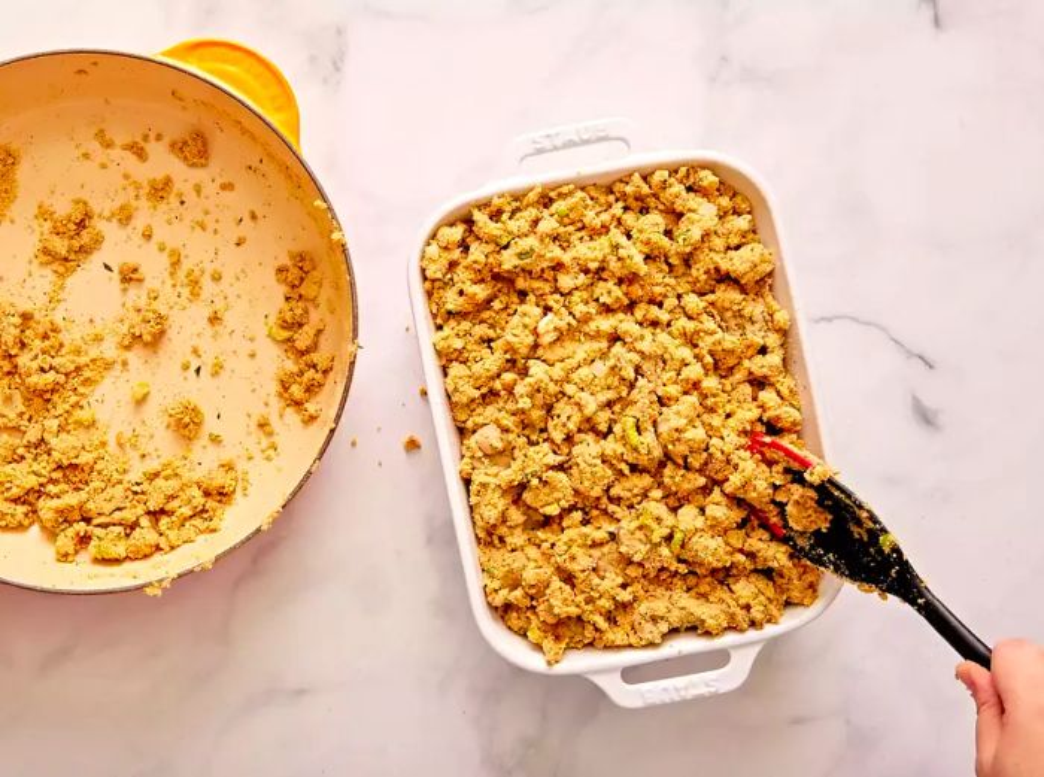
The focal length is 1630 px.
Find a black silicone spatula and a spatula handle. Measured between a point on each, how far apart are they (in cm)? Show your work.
Black silicone spatula: at (867, 552), depth ≈ 93.3 cm
Spatula handle: at (952, 628), depth ≈ 91.4 cm
Offset in the image plane ≈ 6.0 cm
Depth offset = 93.3 - 91.4 = 1.9 cm
Total distance = √(offset in the image plane² + depth offset²) = √(6.0² + 1.9²) = 6.3 cm
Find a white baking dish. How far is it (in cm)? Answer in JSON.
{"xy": [449, 437], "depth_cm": 94.6}
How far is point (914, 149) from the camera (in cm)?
106.4
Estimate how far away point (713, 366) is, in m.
0.951
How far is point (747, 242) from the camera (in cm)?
95.6
